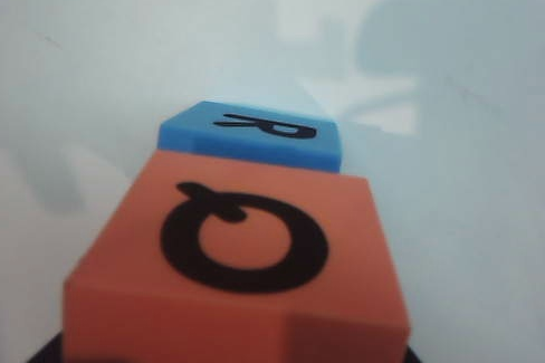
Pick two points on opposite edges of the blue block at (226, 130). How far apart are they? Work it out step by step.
Physical size: about 5.0 cm
Endpoints: (164, 122), (341, 145)
Apparent size = sqrt((341 - 164)^2 + (145 - 122)^2) = 178 px
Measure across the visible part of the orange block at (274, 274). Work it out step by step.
Physical size: about 5.0 cm
Endpoints: (72, 274), (395, 274)
Apparent size = 395 - 72 = 323 px
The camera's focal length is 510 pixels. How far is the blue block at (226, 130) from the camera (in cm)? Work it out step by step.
Distance from the camera = focal length * physical size / apparent size = 510 * 5.0 / 178 = 14.3 cm
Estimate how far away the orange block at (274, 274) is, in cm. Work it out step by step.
Distance from the camera = focal length * physical size / apparent size = 510 * 5.0 / 323 = 7.9 cm
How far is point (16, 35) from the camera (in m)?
0.18
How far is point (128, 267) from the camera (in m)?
0.08
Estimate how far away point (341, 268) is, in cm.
8.3
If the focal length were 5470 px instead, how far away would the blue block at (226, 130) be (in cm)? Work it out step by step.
Distance from the camera = focal length * physical size / apparent size = 5470 * 5.0 / 178 = 153.7 cm
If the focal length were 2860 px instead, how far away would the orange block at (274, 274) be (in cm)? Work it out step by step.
Distance from the camera = focal length * physical size / apparent size = 2860 * 5.0 / 323 = 44.3 cm
